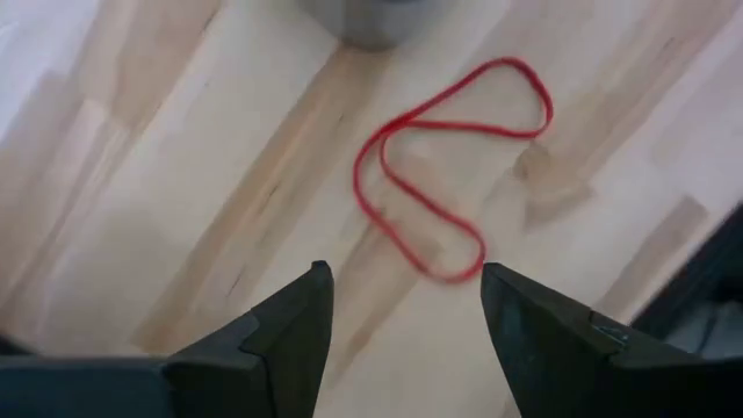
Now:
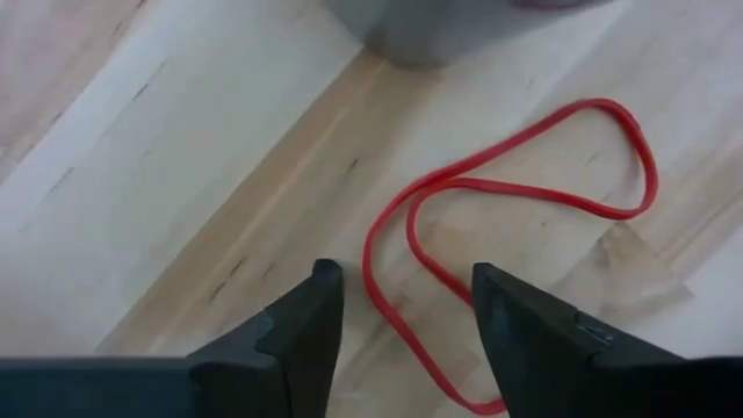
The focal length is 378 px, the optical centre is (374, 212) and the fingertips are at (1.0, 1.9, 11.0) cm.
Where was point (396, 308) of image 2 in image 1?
[379, 214]
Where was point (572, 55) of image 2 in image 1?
[484, 30]
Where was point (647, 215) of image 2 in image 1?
[551, 136]
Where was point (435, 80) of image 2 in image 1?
[390, 58]
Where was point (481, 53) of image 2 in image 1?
[420, 34]
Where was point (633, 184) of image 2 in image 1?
[538, 115]
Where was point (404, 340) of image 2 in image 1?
[387, 236]
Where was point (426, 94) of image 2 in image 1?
[385, 68]
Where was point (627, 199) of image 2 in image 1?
[534, 125]
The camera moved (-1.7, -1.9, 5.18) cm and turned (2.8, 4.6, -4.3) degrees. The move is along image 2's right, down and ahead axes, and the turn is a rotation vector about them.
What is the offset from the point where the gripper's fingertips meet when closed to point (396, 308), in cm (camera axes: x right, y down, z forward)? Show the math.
Match in image 1: (379, 214)
Lens distortion: small
With the camera's turn undone = (379, 214) rotated by (-2.8, -4.6, 4.3) degrees = (348, 232)
Parallax in y = 232 - 308 = -76 px
Pixels from centre = 232 - 212 = 20 px
Depth = (focal length × move down - pixels from centre × move ahead) / parallax = (378 × (-1.9) - 20 × 5.18) / (-76) = (-718.2 - 103.6) / (-76) = -821.8 / (-76) = 10.8 cm
Right of the camera = (x - centre x) × depth / focal length = (396 - 374) × 10.8 / 378 = 0.6 cm
Down from the camera = (y - centre y) × depth / focal length = (308 - 212) × 10.8 / 378 = 2.7 cm
Offset = (right, down, depth) - fingertips = (0.6, 2.7, 10.8) - (1.0, 1.9, 11.0) = (-0.4, 0.8, -0.2) cm
If I closed now, would that point be between the fingertips? yes
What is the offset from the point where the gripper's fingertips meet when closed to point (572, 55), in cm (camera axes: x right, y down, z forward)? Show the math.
Match in image 1: (484, 30)
Lens distortion: small
With the camera's turn undone = (484, 30) rotated by (-2.8, -4.6, 4.3) degrees = (462, 63)
Parallax in x = 462 - 572 = -110 px
Pixels from centre = 462 - 374 = 88 px
Depth = (focal length × move right - pixels from centre × move ahead) / parallax = (378 × (-1.7) - 88 × 5.18) / (-110) = (-642.6 - 455.84) / (-110) = -1098.44 / (-110) = 10.0 cm
Right of the camera = (x - centre x) × depth / focal length = (572 - 374) × 10.0 / 378 = 5.2 cm
Down from the camera = (y - centre y) × depth / focal length = (55 - 212) × 10.0 / 378 = -4.2 cm
Offset = (right, down, depth) - fingertips = (5.2, -4.2, 10.0) - (1.0, 1.9, 11.0) = (4.2, -6.1, -1.0) cm
If I closed now, would that point be between the fingertips? no
